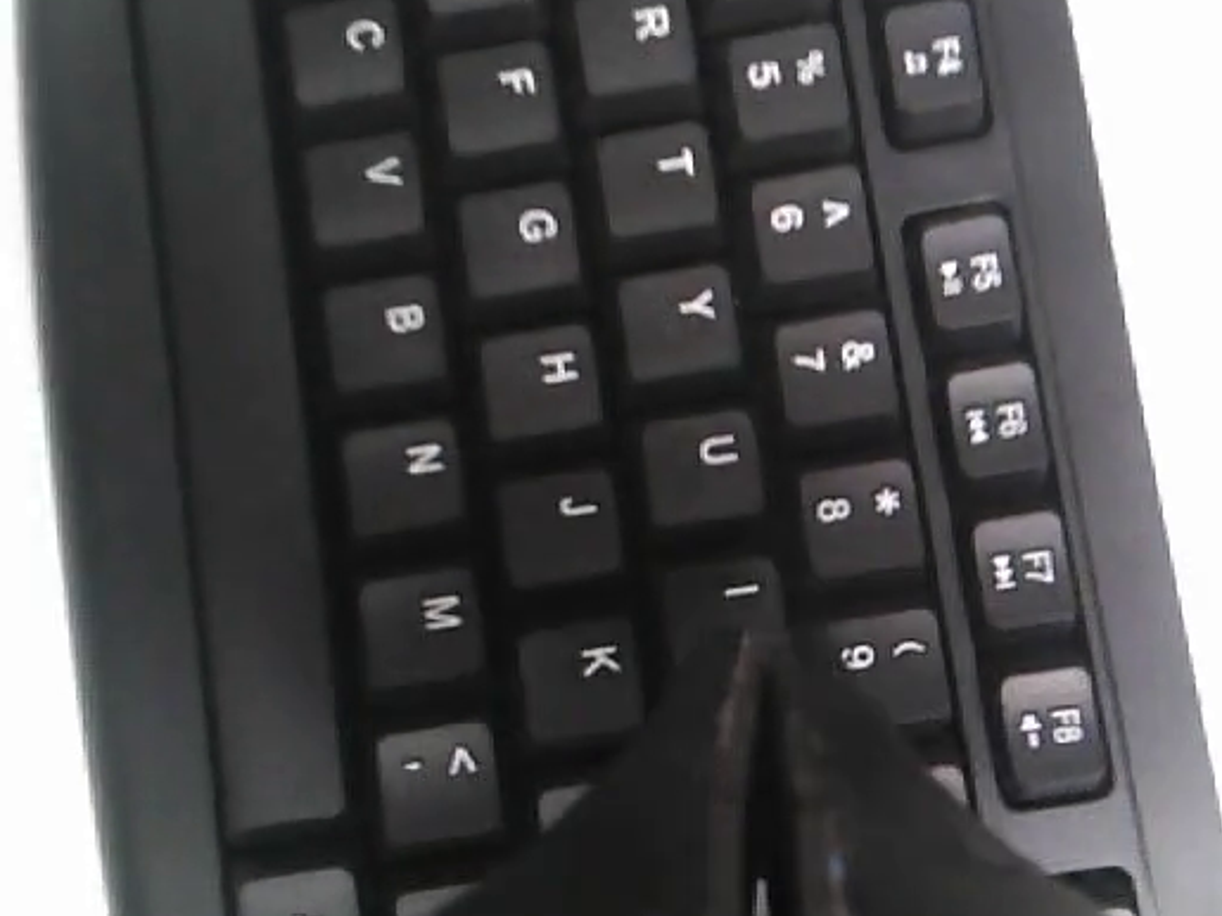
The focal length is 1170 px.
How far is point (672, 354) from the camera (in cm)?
15.0
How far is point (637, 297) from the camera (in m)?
0.150
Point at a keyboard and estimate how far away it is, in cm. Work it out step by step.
Pixel: (544, 304)
Edges: (62, 499), (1138, 408)
Apparent span = √((1138 − 62)² + (499 − 408)²) = 1080 px
Actual span ≈ 14.1 cm
Depth = focal length × actual span / apparent span = 1170 × 14.1 / 1080 = 15.3 cm
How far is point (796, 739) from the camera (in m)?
0.091
